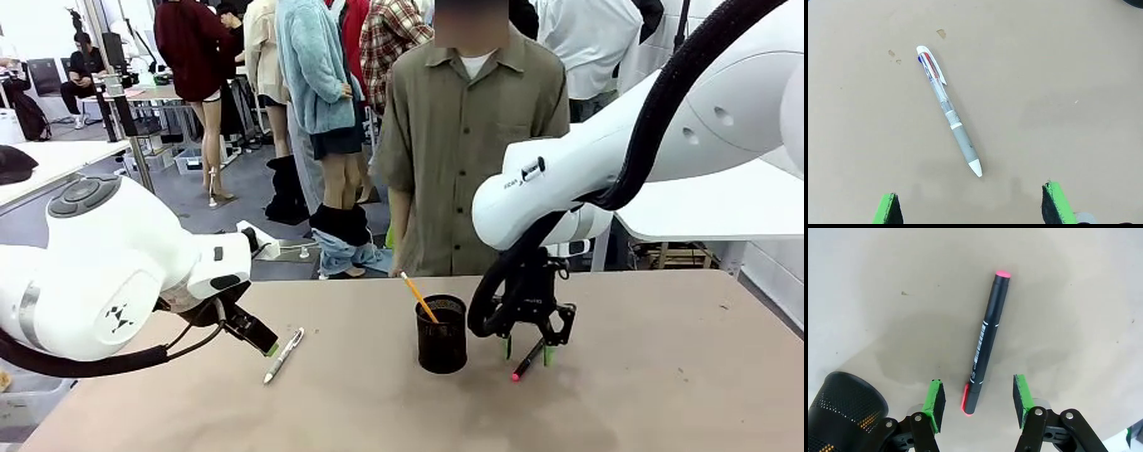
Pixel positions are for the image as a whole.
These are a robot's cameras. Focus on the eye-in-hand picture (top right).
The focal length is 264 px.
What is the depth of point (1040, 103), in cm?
24.1
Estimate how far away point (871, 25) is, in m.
0.282
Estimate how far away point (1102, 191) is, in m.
0.223
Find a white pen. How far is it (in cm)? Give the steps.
Position in the image: (948, 110)
Edges: (920, 45), (981, 176)
Apparent span = √((981 − 920)² + (176 − 45)²) = 145 px
Real span ≈ 14.2 cm
Depth = focal length × real span ÷ apparent span = 264 × 14.2 ÷ 145 = 25.9 cm
